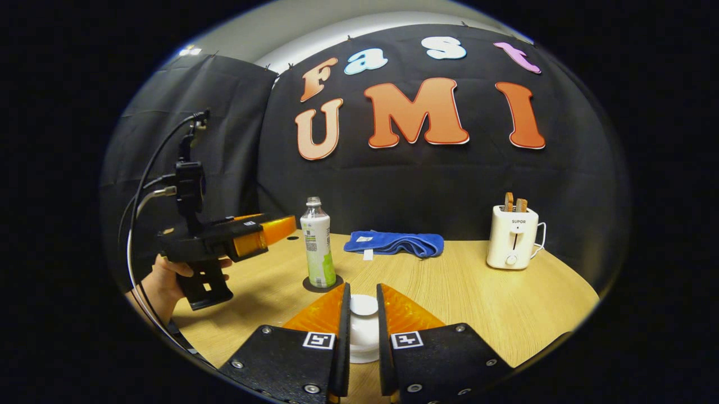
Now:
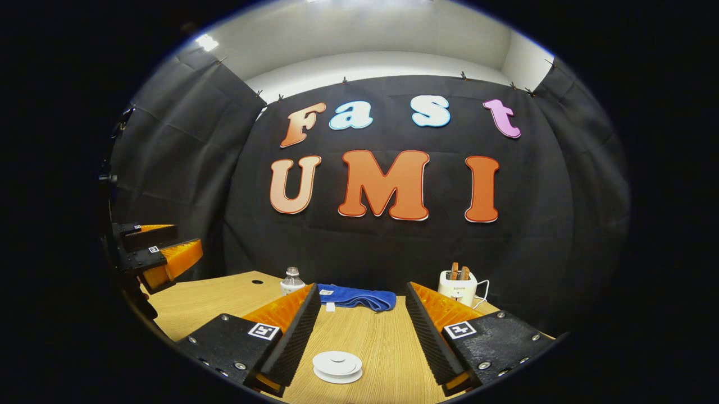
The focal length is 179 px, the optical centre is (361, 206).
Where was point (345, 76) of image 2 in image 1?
[348, 35]
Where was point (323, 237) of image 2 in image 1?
[357, 176]
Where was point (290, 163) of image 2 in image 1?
[312, 112]
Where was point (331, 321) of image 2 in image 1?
[367, 271]
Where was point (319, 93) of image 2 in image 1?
[327, 52]
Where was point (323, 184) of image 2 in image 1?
[349, 122]
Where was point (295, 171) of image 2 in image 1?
[319, 117]
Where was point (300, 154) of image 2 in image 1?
[321, 102]
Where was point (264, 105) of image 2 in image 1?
[276, 76]
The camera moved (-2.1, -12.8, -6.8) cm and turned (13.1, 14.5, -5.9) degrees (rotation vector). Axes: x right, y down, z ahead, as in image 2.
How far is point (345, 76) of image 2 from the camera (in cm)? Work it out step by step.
Same point in image 1: (348, 35)
Lens distortion: too large to triangulate
Estimated depth ≈ 96.7 cm
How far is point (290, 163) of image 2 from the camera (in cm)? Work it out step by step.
Same point in image 1: (312, 112)
Lens distortion: too large to triangulate
Estimated depth ≈ 82.9 cm
